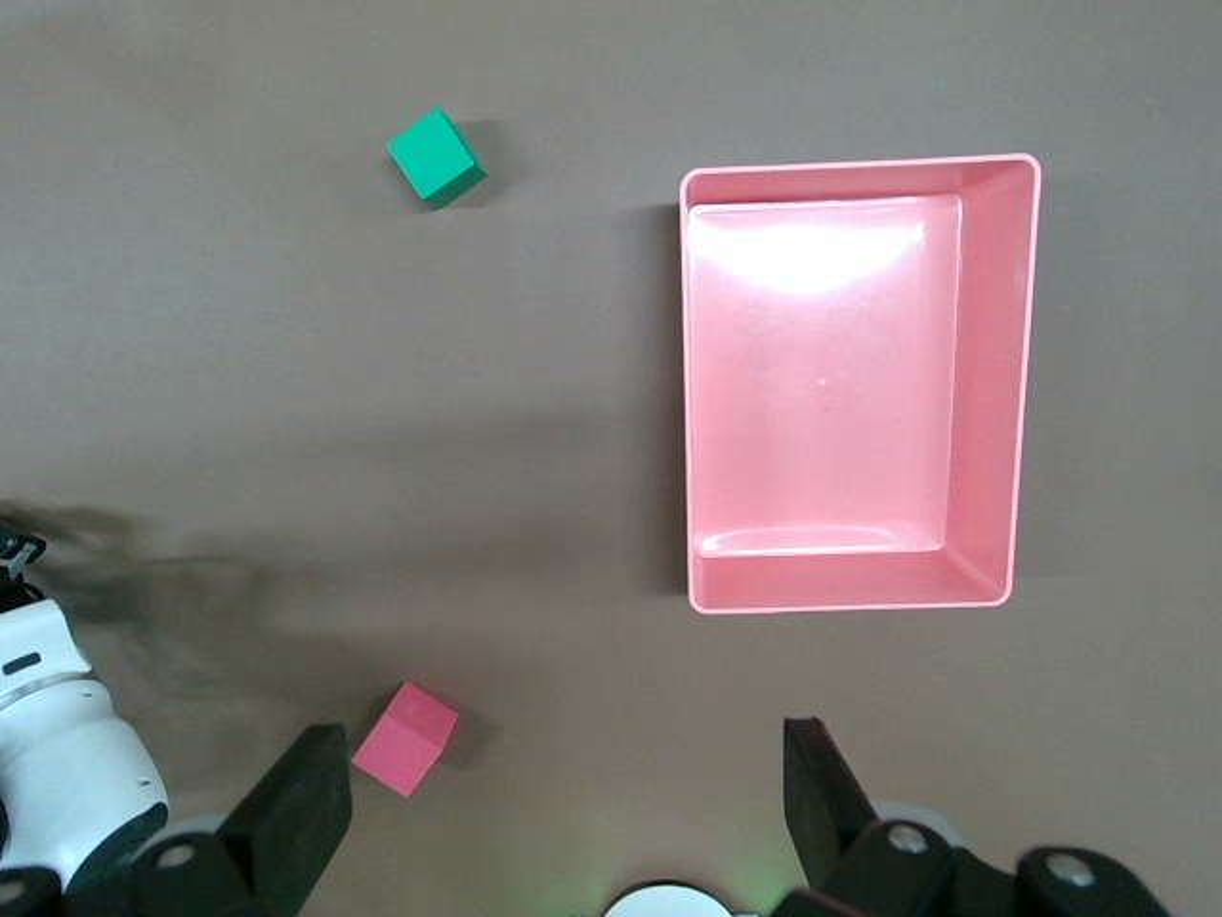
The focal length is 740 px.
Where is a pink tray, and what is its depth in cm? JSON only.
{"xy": [860, 291], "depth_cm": 60.3}
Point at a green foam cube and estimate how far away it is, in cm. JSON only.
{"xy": [430, 151], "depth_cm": 54.7}
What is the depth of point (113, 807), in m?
0.450
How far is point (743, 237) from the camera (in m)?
0.597
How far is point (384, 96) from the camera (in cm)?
58.6
